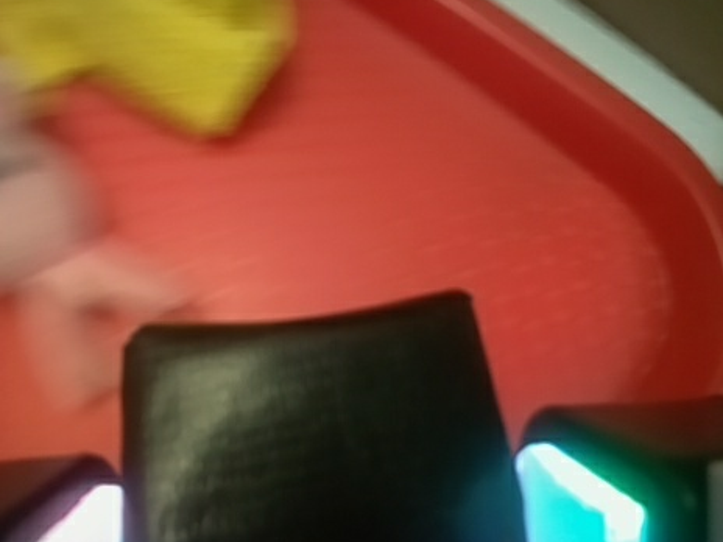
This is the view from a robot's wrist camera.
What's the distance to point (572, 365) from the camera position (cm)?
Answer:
14.9 centimetres.
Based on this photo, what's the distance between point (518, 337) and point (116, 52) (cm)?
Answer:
13.6 centimetres.
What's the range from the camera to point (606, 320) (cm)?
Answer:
15.4 centimetres.
